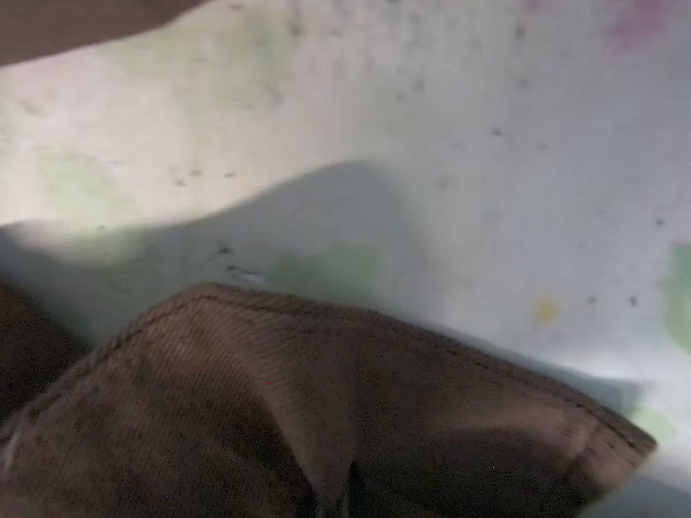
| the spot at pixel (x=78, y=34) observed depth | 3.4in. |
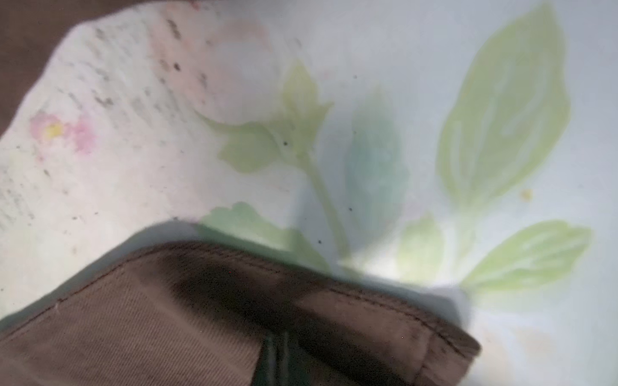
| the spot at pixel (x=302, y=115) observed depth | 3.6in. |
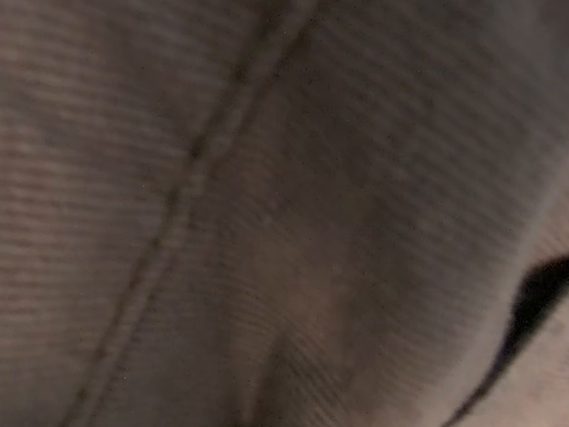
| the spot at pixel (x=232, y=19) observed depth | 2.2in. |
